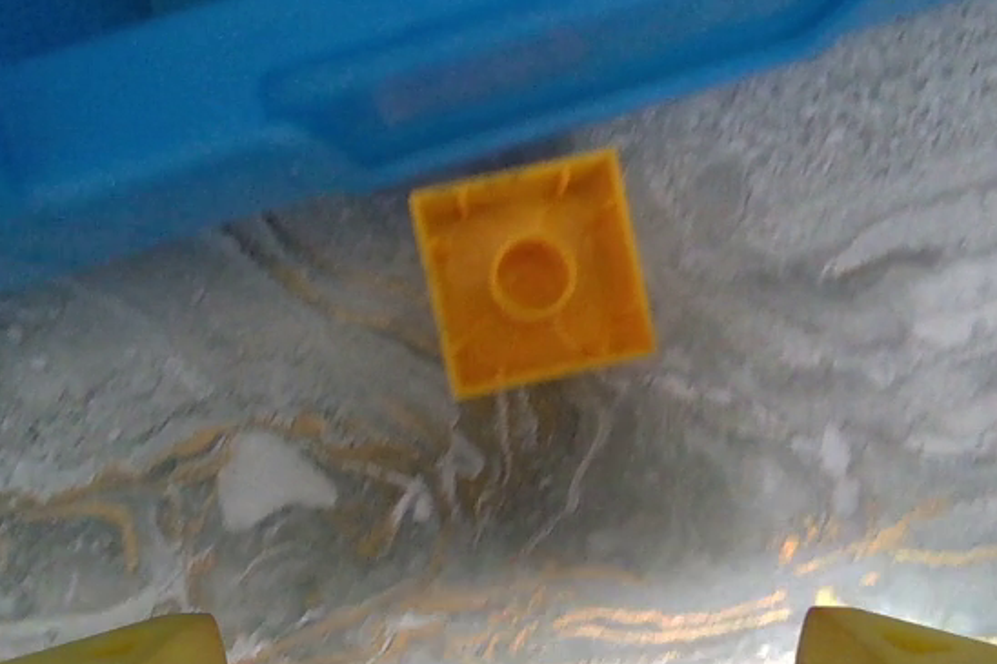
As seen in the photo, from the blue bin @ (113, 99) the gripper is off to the right.
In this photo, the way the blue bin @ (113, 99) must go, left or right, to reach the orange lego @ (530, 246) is right.
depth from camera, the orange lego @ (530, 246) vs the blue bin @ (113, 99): farther
